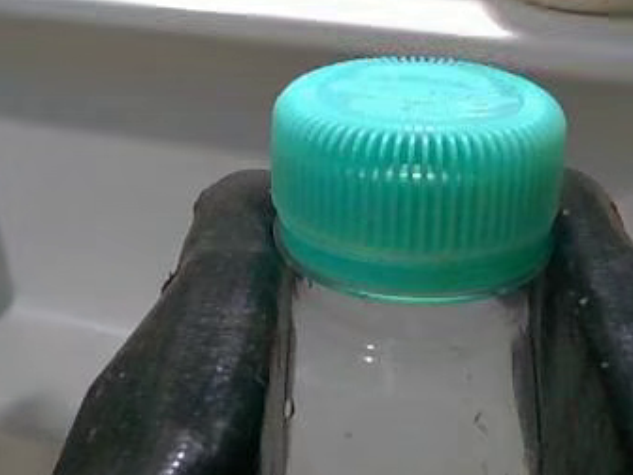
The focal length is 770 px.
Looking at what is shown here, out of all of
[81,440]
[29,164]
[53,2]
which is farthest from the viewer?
[29,164]

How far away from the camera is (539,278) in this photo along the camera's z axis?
0.261 feet

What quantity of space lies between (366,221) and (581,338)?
0.022m

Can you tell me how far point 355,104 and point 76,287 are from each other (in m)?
0.322

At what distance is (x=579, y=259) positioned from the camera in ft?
0.243

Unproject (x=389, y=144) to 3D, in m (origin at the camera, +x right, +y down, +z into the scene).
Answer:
(0.007, -0.008, 0.067)

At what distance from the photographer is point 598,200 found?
0.086m

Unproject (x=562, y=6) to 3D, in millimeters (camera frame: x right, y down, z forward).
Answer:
(55, -52, 166)

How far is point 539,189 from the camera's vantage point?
0.073m

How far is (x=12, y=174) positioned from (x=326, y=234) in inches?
12.09

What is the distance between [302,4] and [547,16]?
2.36 inches

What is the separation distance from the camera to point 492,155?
68 mm

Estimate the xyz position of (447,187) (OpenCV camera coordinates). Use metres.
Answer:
(0.012, -0.004, 0.068)

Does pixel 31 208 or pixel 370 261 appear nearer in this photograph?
pixel 370 261

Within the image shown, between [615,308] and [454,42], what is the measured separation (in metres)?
0.121

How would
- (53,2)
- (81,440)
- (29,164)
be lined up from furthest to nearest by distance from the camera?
(29,164) → (53,2) → (81,440)

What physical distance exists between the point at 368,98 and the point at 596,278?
0.028 metres

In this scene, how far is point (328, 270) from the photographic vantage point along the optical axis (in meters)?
0.074

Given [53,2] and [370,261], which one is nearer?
[370,261]

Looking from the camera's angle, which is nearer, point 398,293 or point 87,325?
point 398,293

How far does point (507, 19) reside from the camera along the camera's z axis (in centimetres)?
17.2

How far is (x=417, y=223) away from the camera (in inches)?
2.71

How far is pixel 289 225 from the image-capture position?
0.252ft
